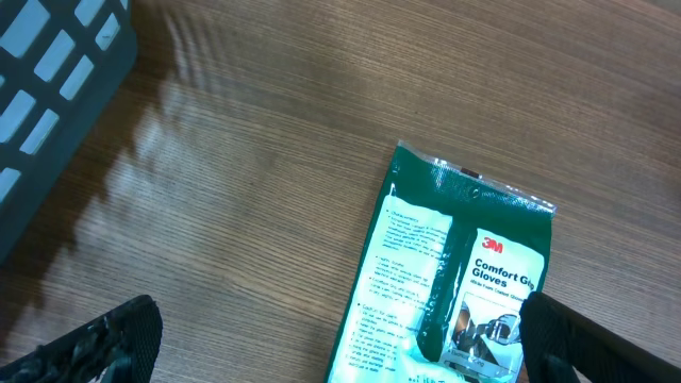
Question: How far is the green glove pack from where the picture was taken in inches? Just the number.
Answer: 9.4

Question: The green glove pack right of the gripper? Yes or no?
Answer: Yes

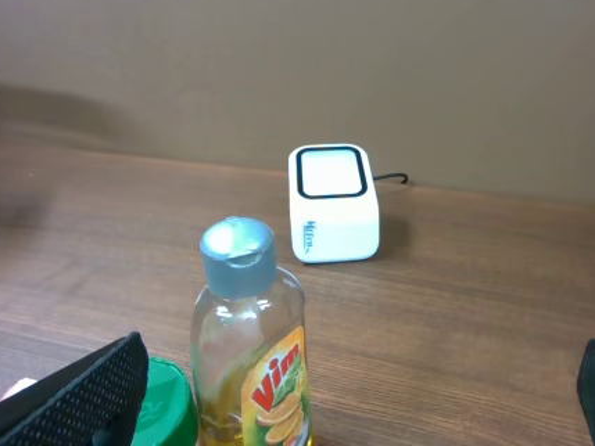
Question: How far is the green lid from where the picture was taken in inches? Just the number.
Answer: 8.0

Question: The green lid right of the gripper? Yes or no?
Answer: No

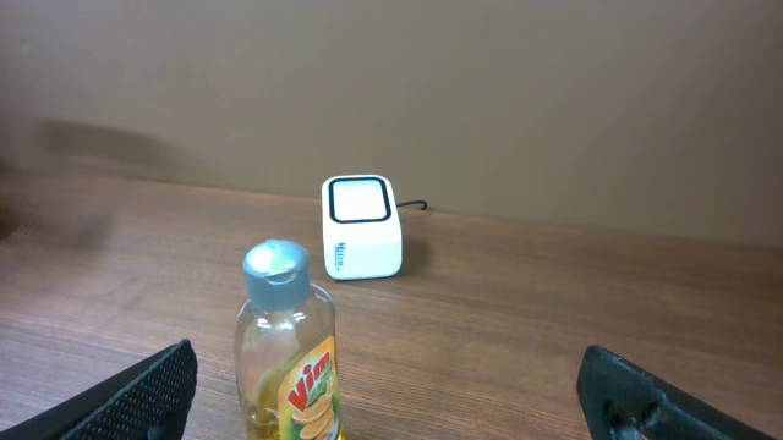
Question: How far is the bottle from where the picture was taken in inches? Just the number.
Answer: 7.8

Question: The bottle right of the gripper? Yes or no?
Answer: No

